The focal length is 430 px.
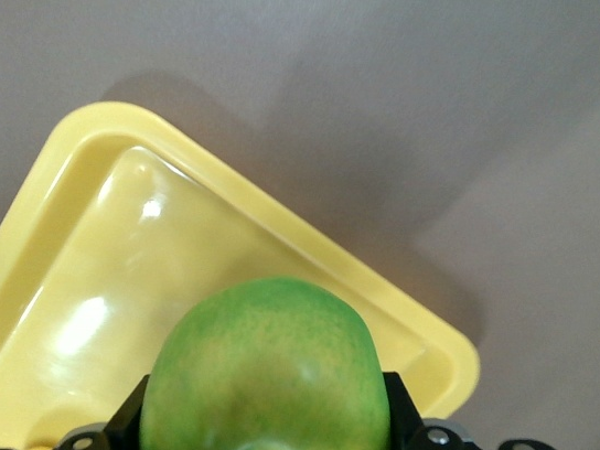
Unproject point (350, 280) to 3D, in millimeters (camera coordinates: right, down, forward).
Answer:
(26, 29, 220)

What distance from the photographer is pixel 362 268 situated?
0.217 m

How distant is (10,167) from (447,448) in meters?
0.241

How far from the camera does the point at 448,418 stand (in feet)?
0.970

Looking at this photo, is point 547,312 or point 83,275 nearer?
point 83,275

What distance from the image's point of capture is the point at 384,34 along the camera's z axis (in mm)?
206

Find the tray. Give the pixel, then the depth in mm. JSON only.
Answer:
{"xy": [111, 252], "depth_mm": 240}

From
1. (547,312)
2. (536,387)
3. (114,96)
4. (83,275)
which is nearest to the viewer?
(114,96)

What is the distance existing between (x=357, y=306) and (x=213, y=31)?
0.169 metres

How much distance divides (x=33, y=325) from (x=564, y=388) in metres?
0.348

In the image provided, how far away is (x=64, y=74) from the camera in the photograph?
20.9 centimetres

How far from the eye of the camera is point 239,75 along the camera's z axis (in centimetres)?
21.1

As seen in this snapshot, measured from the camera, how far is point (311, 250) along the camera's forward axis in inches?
8.39

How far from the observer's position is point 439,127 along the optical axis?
22.2 cm

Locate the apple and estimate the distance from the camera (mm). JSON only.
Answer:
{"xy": [266, 384], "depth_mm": 111}

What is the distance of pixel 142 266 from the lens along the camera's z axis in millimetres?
244

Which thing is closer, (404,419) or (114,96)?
(404,419)

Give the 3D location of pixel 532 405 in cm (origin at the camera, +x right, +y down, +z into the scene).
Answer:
(16.2, 12.6, 29.3)
